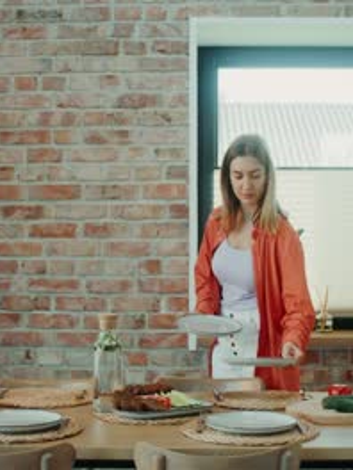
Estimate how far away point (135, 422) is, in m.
2.15
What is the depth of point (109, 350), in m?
2.34
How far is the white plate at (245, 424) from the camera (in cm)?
202.9
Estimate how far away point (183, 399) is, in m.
2.30
